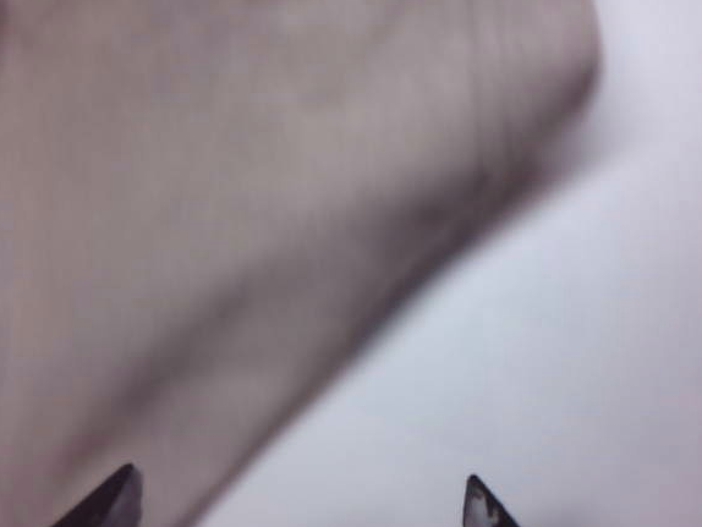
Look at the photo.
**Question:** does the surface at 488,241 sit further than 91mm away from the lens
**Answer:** Yes.

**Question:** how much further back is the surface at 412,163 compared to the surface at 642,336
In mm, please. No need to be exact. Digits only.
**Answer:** 24

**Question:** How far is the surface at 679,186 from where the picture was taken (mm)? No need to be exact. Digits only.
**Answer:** 134

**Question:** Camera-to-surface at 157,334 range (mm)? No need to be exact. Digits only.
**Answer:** 183

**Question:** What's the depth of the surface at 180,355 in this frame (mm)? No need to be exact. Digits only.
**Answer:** 179

